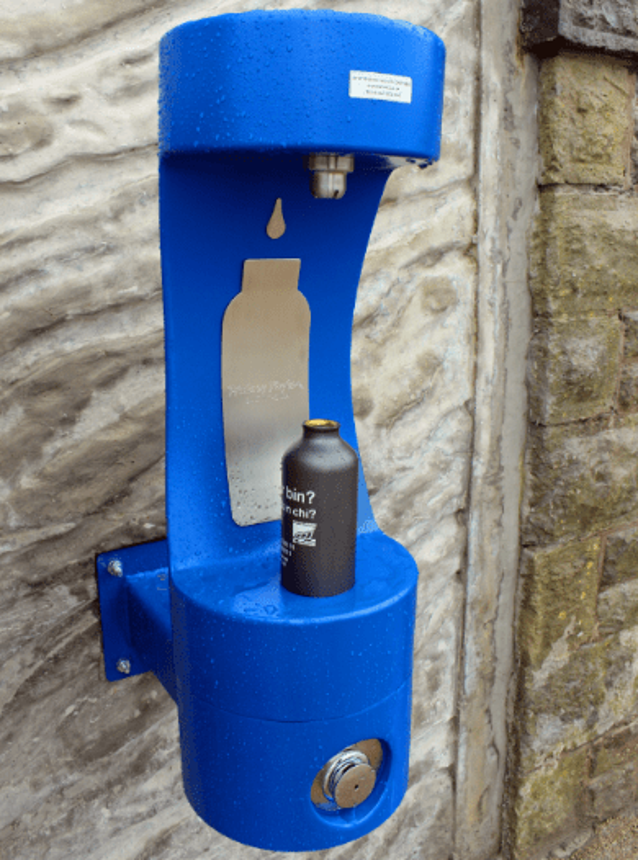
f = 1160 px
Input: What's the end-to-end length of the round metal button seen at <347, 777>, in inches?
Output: About 4 in
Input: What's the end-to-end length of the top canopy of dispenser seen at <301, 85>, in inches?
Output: About 10 in
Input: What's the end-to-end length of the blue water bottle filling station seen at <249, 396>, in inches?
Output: About 36 in
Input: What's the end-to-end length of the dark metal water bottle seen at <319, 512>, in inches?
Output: About 7 in
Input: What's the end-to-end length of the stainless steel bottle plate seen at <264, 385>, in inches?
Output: About 12 in
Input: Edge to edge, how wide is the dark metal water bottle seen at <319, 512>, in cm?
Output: About 8 cm
